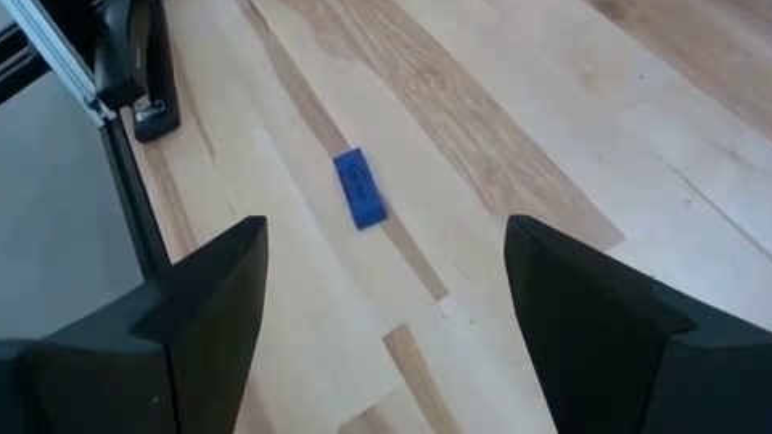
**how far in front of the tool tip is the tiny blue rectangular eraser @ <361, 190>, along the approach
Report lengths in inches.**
7.5 inches

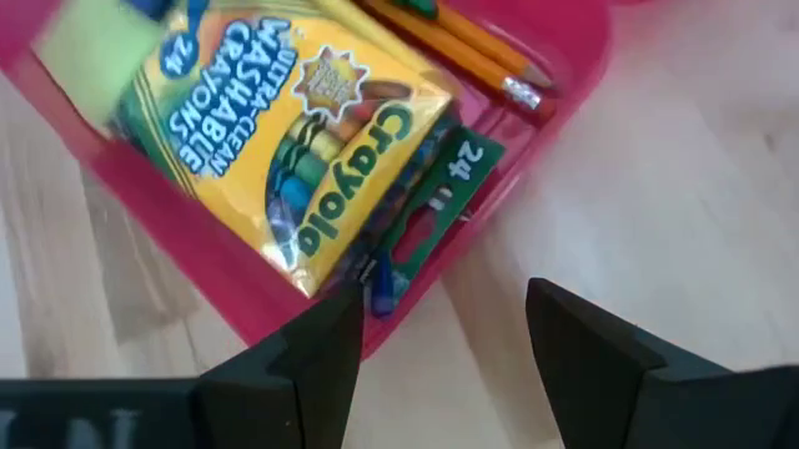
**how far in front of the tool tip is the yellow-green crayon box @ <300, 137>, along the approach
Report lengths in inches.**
1.1 inches

